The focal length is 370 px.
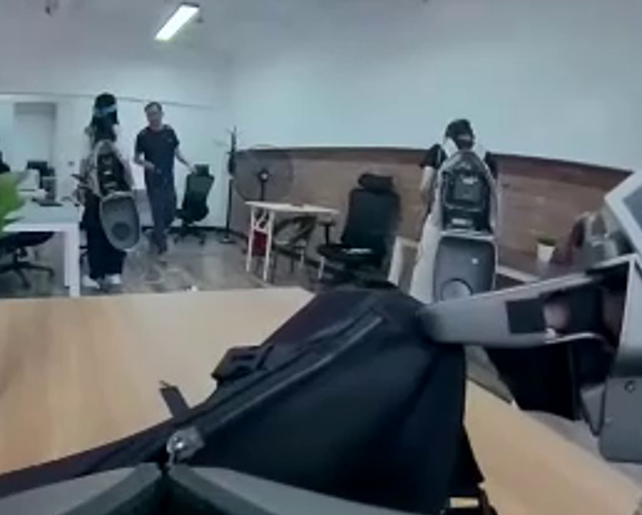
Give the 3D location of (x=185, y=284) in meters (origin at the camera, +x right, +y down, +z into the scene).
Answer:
(-1.179, 0.240, 3.187)

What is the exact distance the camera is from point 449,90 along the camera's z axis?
3.181m

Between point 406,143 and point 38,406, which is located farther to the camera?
point 406,143

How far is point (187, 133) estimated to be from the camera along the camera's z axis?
5.129 m

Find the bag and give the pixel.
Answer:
(352, 389)

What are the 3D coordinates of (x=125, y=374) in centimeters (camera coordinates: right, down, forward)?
(-24.3, 15.5, 42.4)

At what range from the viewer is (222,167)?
5453 mm

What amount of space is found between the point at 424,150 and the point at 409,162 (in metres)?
0.175

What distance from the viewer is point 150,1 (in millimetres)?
4122

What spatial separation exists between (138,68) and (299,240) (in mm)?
3467

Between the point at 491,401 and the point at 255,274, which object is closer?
the point at 491,401

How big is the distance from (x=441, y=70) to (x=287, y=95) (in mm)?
1951

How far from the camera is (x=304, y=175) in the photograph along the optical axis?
14.475 feet

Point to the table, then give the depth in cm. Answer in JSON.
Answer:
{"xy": [55, 361], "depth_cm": 40.1}

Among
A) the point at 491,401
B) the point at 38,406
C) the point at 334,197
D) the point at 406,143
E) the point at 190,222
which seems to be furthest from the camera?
the point at 190,222

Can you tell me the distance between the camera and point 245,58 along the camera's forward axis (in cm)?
500.4

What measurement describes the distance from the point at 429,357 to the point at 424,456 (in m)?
0.056

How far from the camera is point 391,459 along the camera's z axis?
0.184m

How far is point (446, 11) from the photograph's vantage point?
121.87 inches
